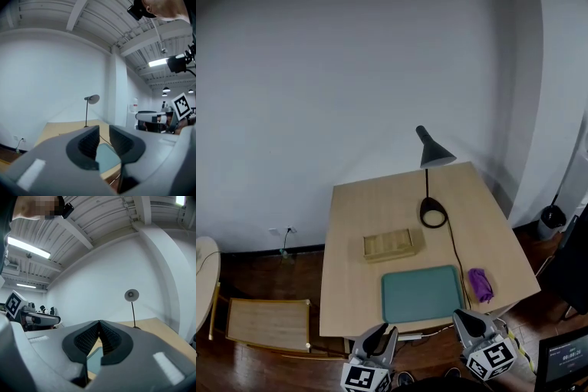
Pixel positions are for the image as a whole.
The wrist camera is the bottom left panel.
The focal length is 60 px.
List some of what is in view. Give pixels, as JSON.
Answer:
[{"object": "tray", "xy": [95, 358]}]

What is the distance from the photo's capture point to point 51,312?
7.447ft

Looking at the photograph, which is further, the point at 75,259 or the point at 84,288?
the point at 75,259

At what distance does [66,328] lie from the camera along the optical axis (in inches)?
2.53

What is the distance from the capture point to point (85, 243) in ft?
4.692

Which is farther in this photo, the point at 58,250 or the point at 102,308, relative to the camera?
the point at 58,250

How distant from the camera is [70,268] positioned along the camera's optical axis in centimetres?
211.5

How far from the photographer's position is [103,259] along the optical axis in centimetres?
138.3

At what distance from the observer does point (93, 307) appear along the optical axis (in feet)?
4.260

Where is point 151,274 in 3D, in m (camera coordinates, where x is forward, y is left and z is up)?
(0.798, -1.002, 0.366)

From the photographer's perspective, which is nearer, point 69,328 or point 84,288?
point 69,328

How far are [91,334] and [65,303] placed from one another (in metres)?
2.196

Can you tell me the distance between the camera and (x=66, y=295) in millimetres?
1930

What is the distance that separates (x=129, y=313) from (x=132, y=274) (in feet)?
2.398

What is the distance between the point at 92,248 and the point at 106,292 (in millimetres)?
1594

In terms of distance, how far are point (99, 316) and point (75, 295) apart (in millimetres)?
936

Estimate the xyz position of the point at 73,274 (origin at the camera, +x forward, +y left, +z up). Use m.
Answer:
(1.920, 0.886, 0.714)

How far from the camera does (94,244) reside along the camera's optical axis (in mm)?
1583
